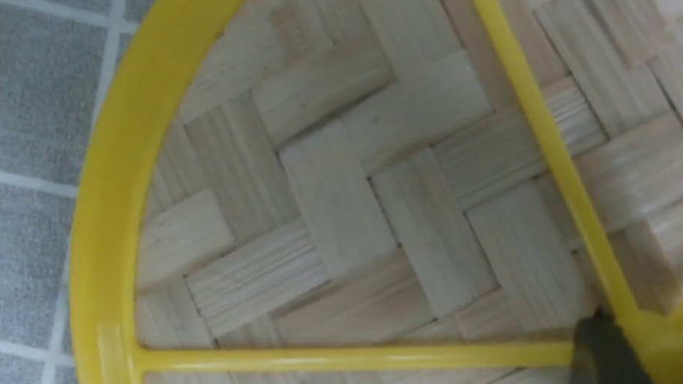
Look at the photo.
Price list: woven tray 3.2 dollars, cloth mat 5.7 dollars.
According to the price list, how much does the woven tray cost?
3.2 dollars

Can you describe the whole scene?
A woven surface of flat, pale brown strips fills most of the view, bordered by a curved yellow rim and crossed by yellow bars. To the left is a grey surface with a grid of whitish lines. A dark object pokes in at the bottom right.

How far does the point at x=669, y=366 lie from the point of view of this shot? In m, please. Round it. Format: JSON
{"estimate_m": 0.10}

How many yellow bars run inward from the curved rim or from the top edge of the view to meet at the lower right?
There are two bars.

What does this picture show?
It shows a close-up of a round, woven, wood-coloured surface with a yellow rim and yellow bars, lying on a grey cloth with pale lines.

